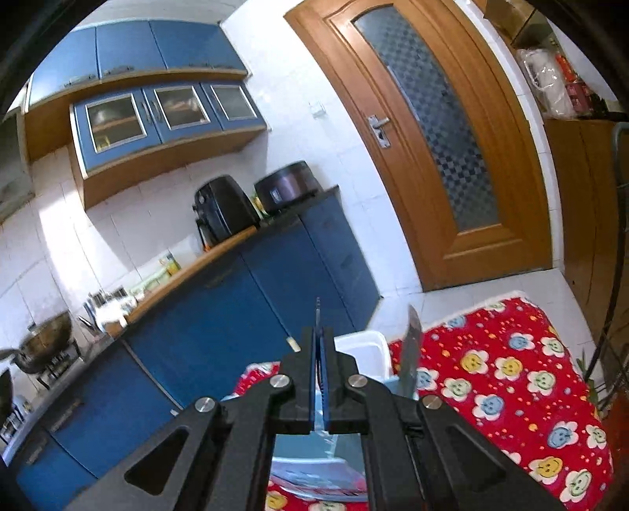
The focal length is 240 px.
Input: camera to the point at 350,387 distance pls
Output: Around 0.076 m.
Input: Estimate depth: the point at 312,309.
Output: Around 1.031 m.
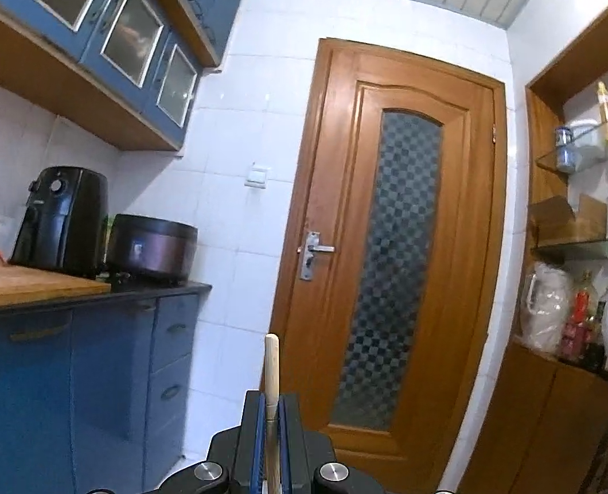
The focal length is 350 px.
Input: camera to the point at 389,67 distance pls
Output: Around 1.391 m.
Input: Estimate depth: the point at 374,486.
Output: Around 0.067 m.
